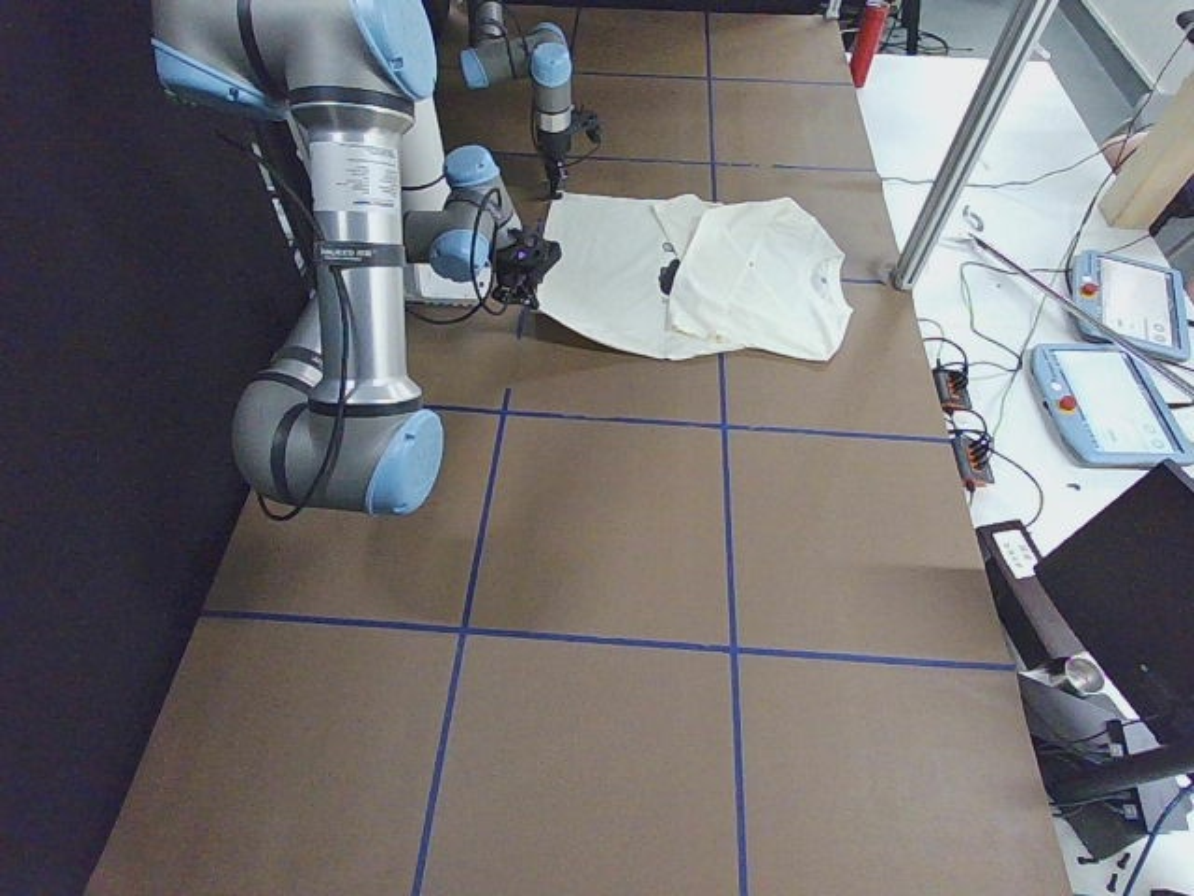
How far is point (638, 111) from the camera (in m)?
1.831
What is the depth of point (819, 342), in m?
1.339
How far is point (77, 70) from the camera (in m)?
0.775
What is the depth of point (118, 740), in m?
0.944
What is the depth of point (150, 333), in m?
0.939
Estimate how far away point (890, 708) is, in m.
0.956
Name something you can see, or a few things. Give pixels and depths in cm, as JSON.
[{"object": "aluminium frame post", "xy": [961, 165], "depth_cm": 119.4}, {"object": "long reacher grabber tool", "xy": [1082, 310], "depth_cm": 149.2}, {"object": "red cylinder", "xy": [864, 49], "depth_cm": 200.8}, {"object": "silver metal cup", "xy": [1084, 678], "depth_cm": 105.6}, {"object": "black monitor", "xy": [1125, 581], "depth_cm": 86.3}]
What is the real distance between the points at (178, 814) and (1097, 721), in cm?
127.1
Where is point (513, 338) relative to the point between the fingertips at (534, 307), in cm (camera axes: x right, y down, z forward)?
-4.7, 4.8, 7.6
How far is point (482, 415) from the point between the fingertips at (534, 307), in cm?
22.4
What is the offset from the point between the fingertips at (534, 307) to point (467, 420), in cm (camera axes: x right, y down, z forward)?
-11.7, 21.2, -4.0
